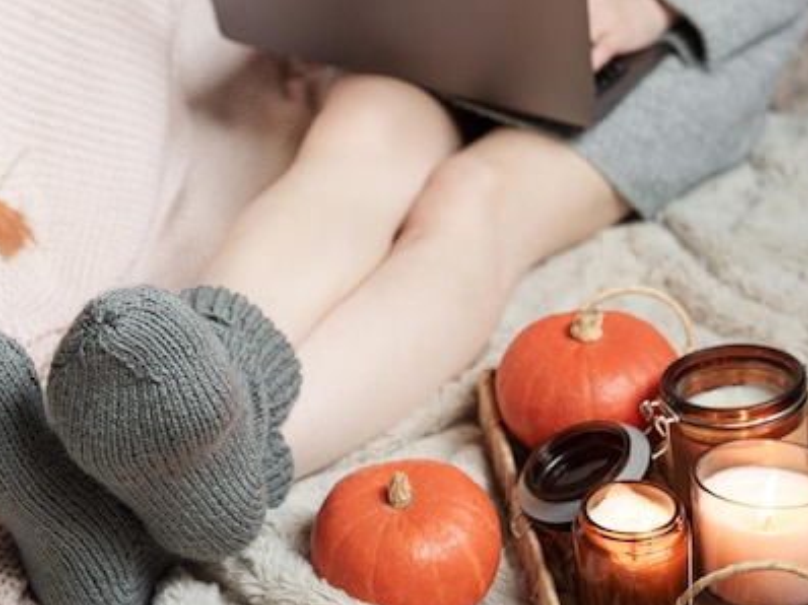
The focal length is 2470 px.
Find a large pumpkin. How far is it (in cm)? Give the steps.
Position in the image: (409, 539)
Edges: (315, 520), (500, 557)
Size in the image = sqrt((500 - 315)**2 + (557 - 520)**2) = 189 px
Actual size ~ 11.4 cm
Depth = focal length * actual size / size in the image = 2470 * 11.4 / 189 = 149.0 cm
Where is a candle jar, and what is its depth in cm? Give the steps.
Position in the image: (727, 405)
Edges: (658, 433), (806, 370)
Size in the image = sqrt((806 - 658)**2 + (433 - 370)**2) = 161 px
Actual size ~ 9.8 cm
Depth = focal length * actual size / size in the image = 2470 * 9.8 / 161 = 150.3 cm
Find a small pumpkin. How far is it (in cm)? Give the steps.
Position in the image: (583, 368)
Edges: (498, 409), (687, 319)
Size in the image = sqrt((687 - 498)**2 + (409 - 319)**2) = 209 px
Actual size ~ 13.4 cm
Depth = focal length * actual size / size in the image = 2470 * 13.4 / 209 = 158.4 cm
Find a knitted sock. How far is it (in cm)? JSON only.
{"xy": [21, 467], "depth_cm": 144.4}
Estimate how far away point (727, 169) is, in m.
2.045
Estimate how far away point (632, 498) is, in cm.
145.2
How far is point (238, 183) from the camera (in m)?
2.010
